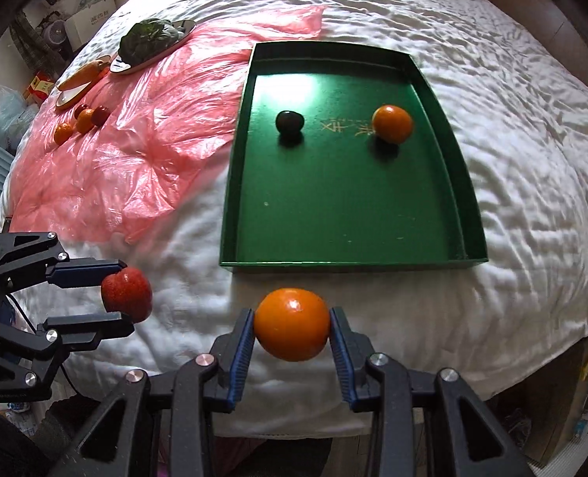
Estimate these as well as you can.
i need the depth for the spot at pixel column 465, row 111
I need it in cm. Just the number.

23.5

between the spot at pixel column 397, row 99 and the spot at pixel column 291, row 273 which is further from camera

spot at pixel column 397, row 99

Depth estimate for the spot at pixel column 204, row 196, please. I need it in cm. Just the number.

20.2

The spot at pixel column 291, row 273 is how far from the spot at pixel column 397, row 99, in cm? Just the number.

25.0

